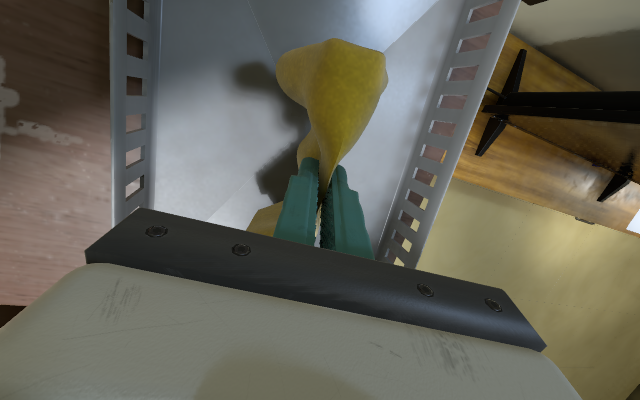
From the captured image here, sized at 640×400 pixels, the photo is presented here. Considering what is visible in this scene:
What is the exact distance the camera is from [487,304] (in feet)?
0.25

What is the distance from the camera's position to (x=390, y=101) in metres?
0.26

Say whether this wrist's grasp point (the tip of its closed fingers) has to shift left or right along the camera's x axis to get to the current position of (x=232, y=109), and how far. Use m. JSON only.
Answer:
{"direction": "left", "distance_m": 0.075}

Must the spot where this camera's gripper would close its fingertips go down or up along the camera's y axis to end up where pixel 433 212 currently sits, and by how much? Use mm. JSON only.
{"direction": "down", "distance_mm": 27}

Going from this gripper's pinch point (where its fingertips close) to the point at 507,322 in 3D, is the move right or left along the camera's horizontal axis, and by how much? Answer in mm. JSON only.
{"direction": "right", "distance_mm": 49}

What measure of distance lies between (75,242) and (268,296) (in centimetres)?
27.4

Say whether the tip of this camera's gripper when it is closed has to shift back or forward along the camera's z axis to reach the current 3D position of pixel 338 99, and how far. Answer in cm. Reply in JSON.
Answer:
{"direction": "back", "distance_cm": 5.1}

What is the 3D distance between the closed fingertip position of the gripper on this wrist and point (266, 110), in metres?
0.09

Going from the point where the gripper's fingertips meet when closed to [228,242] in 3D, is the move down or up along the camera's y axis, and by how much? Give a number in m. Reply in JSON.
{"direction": "down", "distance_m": 0.027}

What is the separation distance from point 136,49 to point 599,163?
1.05 m

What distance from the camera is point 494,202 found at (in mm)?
1385

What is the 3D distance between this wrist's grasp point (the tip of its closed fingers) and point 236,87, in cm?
11.1

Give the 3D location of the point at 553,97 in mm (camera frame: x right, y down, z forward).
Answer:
(435, -191, 499)

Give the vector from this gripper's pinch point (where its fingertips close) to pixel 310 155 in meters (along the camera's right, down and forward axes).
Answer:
(-0.007, -0.015, 0.003)

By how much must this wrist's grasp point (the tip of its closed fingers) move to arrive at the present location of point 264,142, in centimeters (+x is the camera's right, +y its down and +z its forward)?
(-5.1, -3.7, 5.9)

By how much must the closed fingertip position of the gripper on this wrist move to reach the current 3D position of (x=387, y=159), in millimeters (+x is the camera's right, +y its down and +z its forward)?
(71, -27, 97)

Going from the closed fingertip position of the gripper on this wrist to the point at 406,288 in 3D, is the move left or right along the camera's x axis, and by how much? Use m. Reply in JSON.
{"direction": "right", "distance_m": 0.023}

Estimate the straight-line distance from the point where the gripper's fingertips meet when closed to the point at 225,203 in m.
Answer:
0.12

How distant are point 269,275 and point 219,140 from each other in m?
0.20

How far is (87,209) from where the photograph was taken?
231 mm
